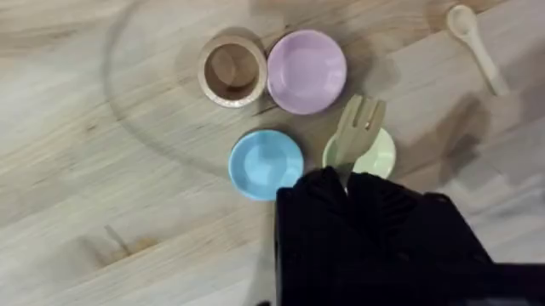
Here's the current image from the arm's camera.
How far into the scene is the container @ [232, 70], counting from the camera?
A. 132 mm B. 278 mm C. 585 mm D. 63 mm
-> B.
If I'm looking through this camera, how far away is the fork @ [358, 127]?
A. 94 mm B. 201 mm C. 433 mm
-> B.
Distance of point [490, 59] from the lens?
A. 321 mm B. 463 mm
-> A.
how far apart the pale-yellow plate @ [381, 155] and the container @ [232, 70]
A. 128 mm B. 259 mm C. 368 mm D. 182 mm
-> D.
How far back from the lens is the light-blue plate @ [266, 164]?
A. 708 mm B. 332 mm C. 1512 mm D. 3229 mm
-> B.
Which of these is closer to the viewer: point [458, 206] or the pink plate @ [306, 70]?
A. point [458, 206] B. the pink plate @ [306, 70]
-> B.
